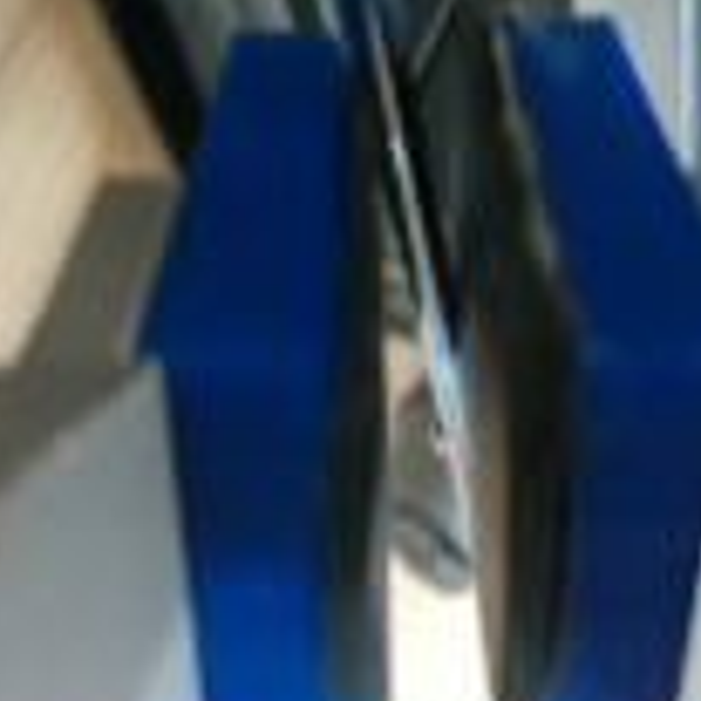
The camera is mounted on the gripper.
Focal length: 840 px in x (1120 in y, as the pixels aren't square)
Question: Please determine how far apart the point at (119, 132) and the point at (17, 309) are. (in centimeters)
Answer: The distance from the point at (119, 132) to the point at (17, 309) is 3.5 cm.

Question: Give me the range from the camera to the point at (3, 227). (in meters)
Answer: Relative to the camera, the point at (3, 227) sits at a depth of 0.160 m.

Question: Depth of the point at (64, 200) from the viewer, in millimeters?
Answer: The distance from the camera to the point at (64, 200) is 170 mm.

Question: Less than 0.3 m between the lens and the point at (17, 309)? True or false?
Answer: true

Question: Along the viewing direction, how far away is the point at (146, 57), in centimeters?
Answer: The point at (146, 57) sits 16.9 cm from the camera.

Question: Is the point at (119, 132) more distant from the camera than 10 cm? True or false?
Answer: true

